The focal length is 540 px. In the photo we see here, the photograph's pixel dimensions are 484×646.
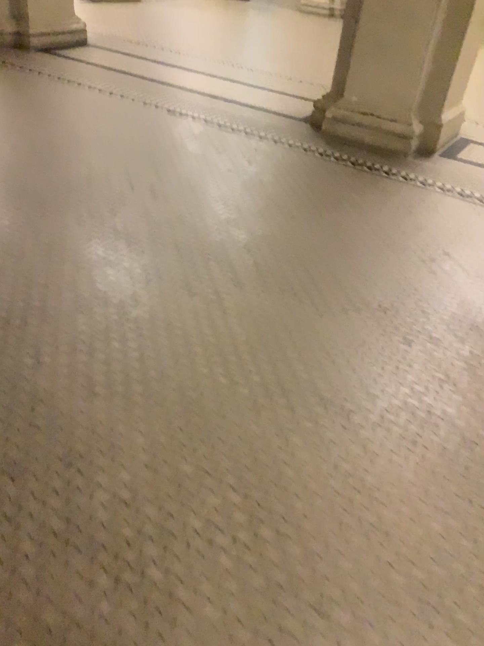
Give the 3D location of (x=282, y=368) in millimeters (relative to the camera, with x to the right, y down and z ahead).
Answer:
(142, 180, 1849)

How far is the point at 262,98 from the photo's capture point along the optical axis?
4.98m

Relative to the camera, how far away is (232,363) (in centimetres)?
185

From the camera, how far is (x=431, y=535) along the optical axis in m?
1.37

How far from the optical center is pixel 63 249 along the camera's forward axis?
2.36m

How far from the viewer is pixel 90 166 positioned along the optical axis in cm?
320

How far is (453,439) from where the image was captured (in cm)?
167

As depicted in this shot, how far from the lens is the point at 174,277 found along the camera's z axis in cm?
227

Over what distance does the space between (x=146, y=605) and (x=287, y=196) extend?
2440 millimetres

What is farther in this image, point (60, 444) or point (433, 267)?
point (433, 267)

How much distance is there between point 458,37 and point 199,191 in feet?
7.51

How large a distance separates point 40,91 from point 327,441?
161 inches

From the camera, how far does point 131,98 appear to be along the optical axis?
454cm

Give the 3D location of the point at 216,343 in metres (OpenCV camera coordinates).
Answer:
(-0.09, 0.10, 1.93)

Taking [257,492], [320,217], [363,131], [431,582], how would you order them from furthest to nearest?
[363,131]
[320,217]
[257,492]
[431,582]

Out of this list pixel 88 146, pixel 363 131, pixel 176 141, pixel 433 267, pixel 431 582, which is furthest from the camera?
pixel 363 131

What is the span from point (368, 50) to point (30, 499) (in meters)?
3.76

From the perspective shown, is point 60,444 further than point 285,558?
Yes

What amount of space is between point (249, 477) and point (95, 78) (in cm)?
454

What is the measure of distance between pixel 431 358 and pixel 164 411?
1021 millimetres

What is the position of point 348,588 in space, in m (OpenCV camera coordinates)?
(0.24, 0.62, 1.23)

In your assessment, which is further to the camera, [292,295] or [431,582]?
[292,295]

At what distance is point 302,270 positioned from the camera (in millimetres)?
2434
